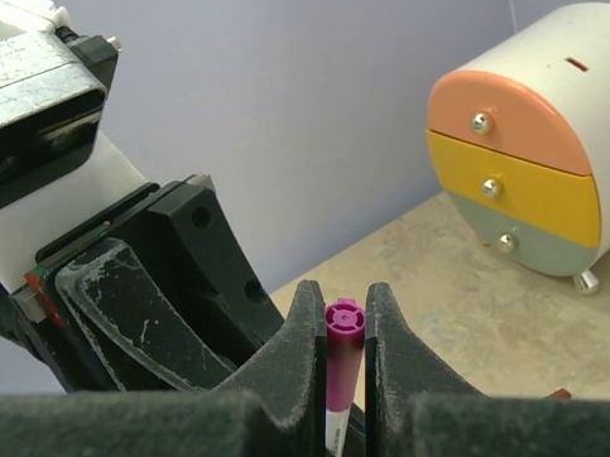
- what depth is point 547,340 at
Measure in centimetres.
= 53.9
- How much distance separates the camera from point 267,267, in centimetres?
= 82.0
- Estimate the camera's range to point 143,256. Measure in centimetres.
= 18.6
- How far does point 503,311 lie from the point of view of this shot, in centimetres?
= 59.1
